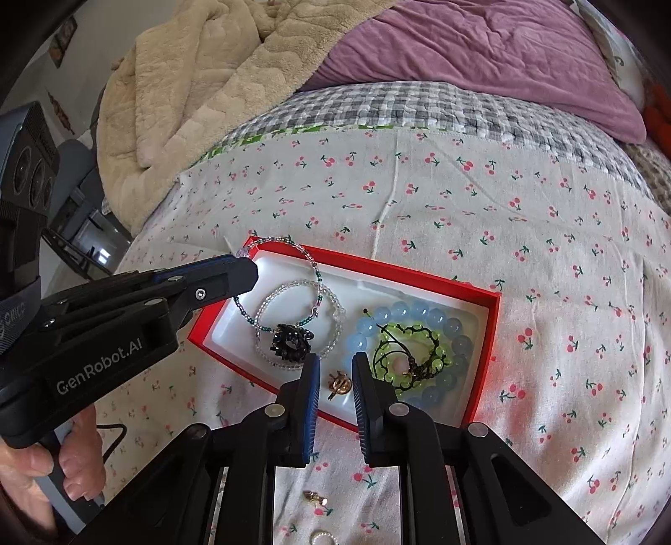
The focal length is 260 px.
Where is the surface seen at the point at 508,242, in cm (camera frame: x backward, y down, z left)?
(-17.5, -4.2, -14.0)

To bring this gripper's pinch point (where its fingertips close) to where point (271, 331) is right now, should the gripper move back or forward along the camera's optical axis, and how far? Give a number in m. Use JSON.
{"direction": "forward", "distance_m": 0.033}

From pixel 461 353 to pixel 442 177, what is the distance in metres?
0.192

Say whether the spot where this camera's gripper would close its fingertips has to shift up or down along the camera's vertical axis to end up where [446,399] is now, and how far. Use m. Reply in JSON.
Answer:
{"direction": "down", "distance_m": 0.018}

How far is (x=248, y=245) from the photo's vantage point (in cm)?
18.5

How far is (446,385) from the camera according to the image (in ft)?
0.396

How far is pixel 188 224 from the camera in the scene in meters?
0.312

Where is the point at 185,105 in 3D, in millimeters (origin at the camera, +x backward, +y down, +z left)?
(-447, -491, 392)

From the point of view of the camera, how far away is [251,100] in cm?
38.4

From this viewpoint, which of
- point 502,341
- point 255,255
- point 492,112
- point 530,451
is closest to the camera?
point 530,451

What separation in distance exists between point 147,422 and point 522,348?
0.338 metres

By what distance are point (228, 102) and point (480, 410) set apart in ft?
2.089

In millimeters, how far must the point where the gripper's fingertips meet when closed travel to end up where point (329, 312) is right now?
43

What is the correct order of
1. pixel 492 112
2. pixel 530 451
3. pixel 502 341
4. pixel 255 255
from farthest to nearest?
pixel 492 112
pixel 255 255
pixel 502 341
pixel 530 451

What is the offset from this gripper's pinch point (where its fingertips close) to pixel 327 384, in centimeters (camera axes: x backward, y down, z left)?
(-1.2, 1.5, 0.6)

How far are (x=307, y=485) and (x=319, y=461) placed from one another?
21mm

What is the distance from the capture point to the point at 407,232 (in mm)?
206

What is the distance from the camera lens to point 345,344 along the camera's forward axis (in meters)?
0.151

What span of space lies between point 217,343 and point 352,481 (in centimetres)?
13.2

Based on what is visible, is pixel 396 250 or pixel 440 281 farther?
pixel 396 250

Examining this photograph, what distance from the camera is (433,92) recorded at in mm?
283

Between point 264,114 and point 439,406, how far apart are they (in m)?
0.508

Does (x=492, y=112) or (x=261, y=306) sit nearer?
(x=261, y=306)

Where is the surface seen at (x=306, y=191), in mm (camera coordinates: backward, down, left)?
(-279, -119, 35)

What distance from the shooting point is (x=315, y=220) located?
234mm

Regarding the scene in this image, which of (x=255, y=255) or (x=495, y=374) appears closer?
(x=495, y=374)

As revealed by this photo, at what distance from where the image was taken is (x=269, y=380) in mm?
148
